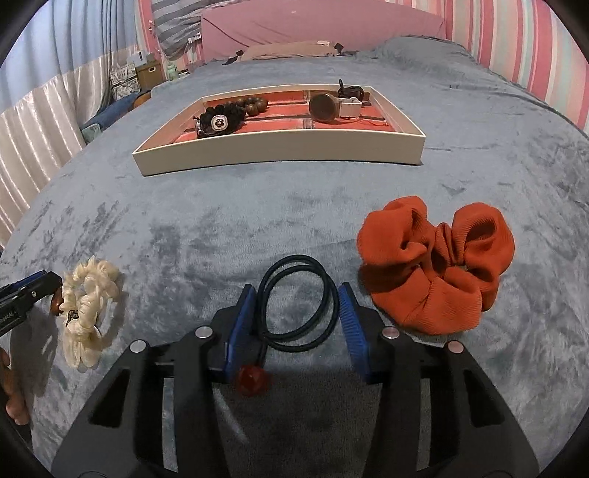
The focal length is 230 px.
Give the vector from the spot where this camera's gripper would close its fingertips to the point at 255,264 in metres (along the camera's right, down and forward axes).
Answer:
(-0.025, -0.018, 0.008)

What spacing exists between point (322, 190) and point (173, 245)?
4.90 inches

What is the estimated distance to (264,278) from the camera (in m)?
0.13

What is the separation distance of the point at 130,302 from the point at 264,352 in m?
0.10

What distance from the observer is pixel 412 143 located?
19.3cm

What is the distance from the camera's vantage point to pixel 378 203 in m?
0.17

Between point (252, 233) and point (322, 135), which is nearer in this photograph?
point (252, 233)

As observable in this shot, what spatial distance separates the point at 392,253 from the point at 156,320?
13.5 cm

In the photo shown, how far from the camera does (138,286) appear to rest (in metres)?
0.13

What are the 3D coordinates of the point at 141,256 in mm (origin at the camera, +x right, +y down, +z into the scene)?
(-118, 17, 146)

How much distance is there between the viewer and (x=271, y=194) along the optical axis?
0.599ft

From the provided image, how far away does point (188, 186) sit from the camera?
0.661ft

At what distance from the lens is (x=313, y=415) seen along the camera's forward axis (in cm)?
8.1

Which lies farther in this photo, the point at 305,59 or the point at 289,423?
the point at 305,59

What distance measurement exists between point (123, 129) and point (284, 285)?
622mm

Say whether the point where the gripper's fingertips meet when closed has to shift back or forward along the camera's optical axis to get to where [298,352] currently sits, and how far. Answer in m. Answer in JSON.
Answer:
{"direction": "back", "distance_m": 0.027}

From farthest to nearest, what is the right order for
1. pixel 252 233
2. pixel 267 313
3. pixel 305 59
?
1. pixel 305 59
2. pixel 252 233
3. pixel 267 313

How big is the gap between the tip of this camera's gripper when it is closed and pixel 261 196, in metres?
0.09

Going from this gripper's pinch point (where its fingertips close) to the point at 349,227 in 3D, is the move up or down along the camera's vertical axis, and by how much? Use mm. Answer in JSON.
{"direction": "up", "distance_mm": 41}

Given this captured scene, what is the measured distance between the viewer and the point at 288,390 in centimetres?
9.0

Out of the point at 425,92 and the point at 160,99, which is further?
the point at 160,99

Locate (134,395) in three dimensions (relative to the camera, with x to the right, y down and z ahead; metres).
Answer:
(-0.045, 0.045, 0.039)

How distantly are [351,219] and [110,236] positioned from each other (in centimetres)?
21.9

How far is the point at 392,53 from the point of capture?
0.97 meters

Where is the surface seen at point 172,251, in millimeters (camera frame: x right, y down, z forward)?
(-88, 12, 147)

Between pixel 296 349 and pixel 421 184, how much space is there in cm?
18.0

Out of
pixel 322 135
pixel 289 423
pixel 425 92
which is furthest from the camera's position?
pixel 425 92
